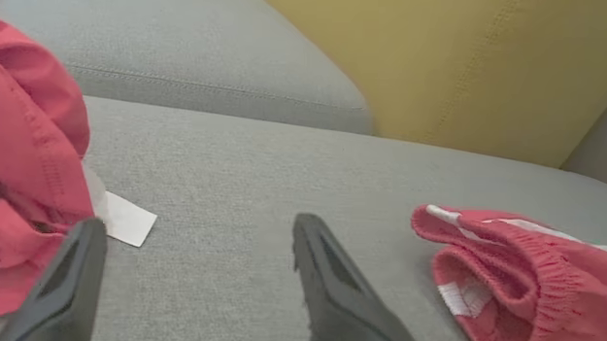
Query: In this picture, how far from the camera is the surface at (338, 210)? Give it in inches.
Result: It's 13.8 in away.
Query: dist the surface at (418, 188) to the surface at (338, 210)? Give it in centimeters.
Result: Straight line: 10.7 cm.
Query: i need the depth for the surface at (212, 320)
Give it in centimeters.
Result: I'd estimate 22.3 cm.
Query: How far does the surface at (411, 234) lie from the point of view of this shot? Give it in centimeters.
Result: 35.8 cm, roughly.
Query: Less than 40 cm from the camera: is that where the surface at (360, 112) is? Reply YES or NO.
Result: NO
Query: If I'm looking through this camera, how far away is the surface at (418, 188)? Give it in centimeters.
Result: It's roughly 43.0 cm from the lens.
